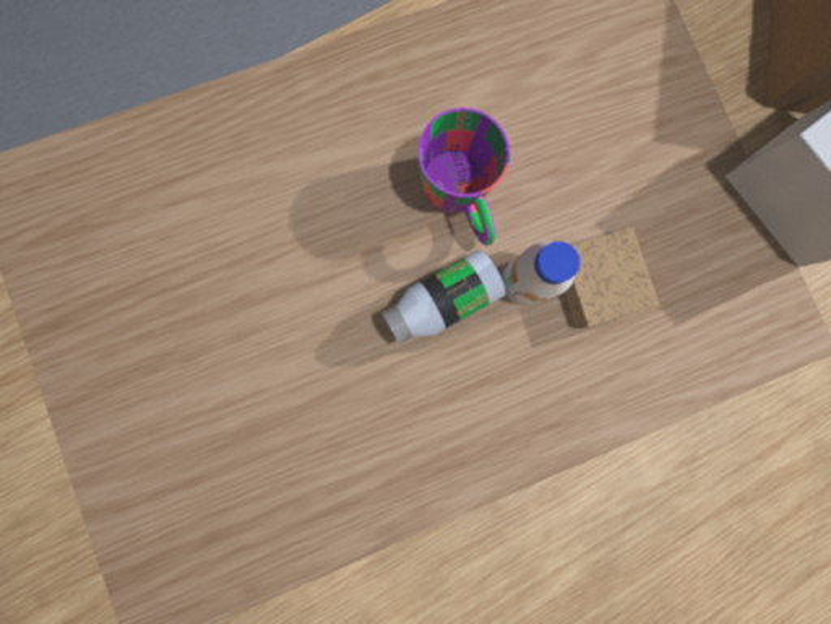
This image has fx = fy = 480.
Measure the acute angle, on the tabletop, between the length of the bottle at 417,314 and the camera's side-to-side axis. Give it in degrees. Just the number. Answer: 29
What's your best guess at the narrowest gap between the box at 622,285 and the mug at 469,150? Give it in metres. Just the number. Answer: 0.061
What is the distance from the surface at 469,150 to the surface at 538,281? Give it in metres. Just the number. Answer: 0.149
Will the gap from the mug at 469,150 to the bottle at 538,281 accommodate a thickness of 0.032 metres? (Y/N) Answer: N
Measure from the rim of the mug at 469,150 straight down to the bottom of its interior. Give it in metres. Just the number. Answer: 0.062
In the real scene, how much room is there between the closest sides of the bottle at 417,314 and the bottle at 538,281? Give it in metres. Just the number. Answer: 0.008
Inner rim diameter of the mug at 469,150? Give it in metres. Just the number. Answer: 0.069
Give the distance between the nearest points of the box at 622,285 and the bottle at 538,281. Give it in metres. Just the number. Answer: 0.009
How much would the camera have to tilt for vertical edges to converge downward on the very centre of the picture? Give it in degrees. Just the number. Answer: 6
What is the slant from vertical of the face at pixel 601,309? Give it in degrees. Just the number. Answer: 90
